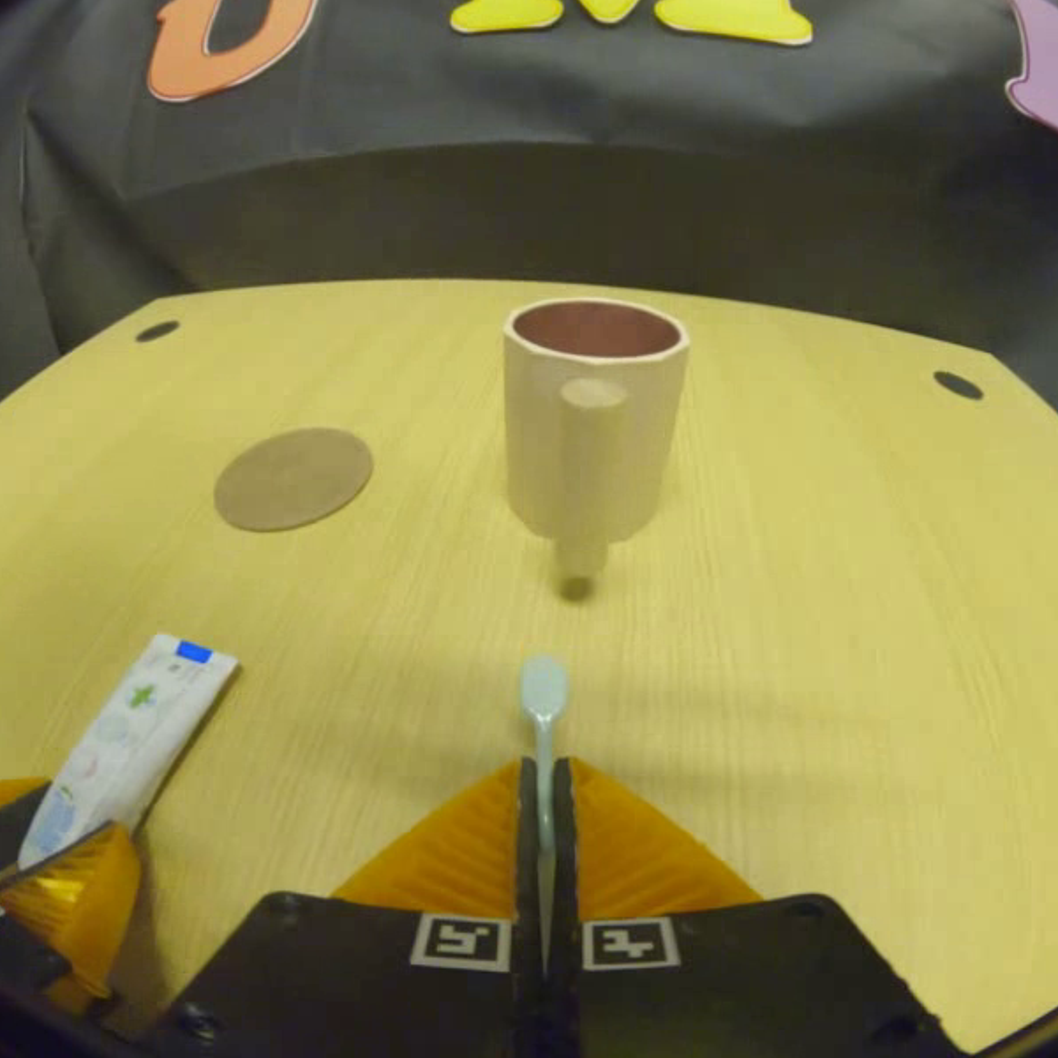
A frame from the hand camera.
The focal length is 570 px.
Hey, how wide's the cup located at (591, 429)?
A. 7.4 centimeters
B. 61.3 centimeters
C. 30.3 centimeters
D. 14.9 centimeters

A

